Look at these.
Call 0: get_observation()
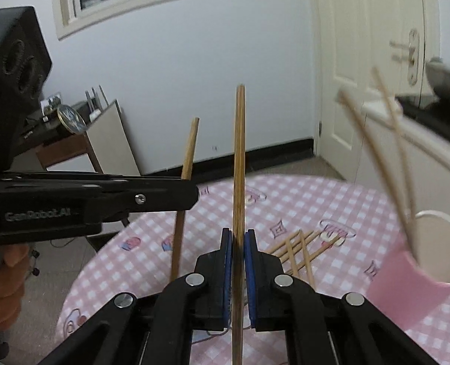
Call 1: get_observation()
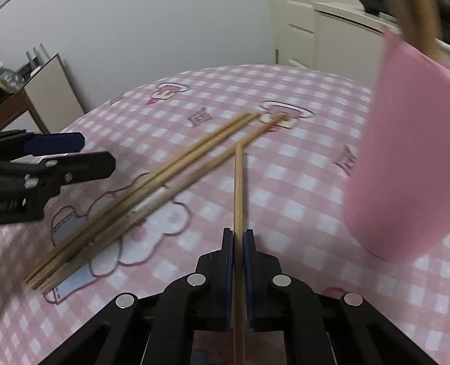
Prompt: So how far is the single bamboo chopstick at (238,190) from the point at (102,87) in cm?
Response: 149.5 cm

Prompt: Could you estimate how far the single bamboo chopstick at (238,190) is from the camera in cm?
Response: 14.6 cm

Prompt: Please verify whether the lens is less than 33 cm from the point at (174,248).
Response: Yes

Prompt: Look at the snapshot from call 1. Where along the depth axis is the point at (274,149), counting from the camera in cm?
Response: 17.5 cm

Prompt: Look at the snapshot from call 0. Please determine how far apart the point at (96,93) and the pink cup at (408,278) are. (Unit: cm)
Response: 164.2 cm

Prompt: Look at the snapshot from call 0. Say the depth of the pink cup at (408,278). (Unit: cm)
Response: 12.0 cm

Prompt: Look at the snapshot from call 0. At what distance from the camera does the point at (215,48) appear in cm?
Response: 126.7 cm

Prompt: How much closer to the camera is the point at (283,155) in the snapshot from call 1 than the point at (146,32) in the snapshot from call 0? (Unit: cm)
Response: 96.2 cm

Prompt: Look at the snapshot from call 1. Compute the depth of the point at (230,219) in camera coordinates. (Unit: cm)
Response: 14.2 cm

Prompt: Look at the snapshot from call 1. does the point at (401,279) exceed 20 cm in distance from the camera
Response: No

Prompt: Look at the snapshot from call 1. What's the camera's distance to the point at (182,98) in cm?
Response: 24.8 cm

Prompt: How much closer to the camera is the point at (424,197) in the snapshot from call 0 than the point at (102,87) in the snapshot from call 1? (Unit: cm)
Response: 90.8 cm

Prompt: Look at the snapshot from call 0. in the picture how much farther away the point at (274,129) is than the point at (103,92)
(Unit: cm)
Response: 37.3 cm

